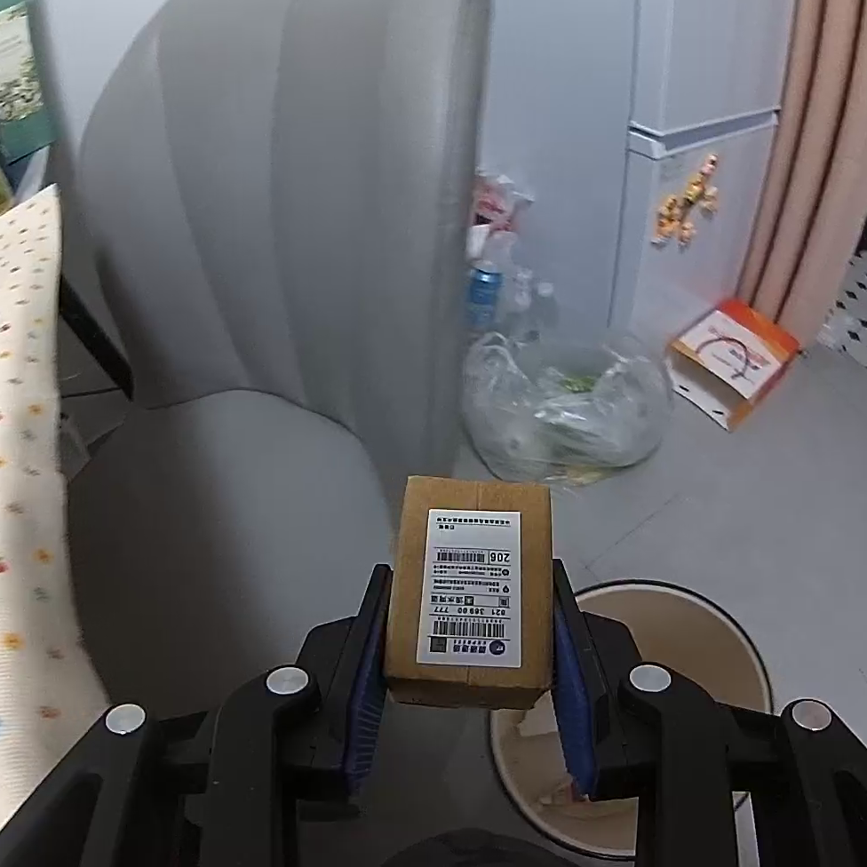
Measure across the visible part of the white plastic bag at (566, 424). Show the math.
Real span ≈ 25.0 cm
Endpoints: (566, 480), (568, 342)
Apparent span = √((568 − 566)² + (480 − 342)²) = 138 px
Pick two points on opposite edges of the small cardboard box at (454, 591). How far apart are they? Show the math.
Real span ≈ 3.1 cm
Endpoints: (391, 588), (551, 598)
Apparent span = √((551 − 391)² + (598 − 588)²) = 160 px
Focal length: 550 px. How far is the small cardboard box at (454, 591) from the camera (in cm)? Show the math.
Depth = focal length × real span ÷ apparent span = 550 × 3.1 ÷ 160 = 10.7 cm
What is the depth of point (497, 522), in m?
0.113
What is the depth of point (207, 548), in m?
0.475
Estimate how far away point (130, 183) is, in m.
0.433
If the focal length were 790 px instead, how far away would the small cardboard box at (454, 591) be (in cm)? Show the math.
Depth = focal length × real span ÷ apparent span = 790 × 3.1 ÷ 160 = 15.3 cm
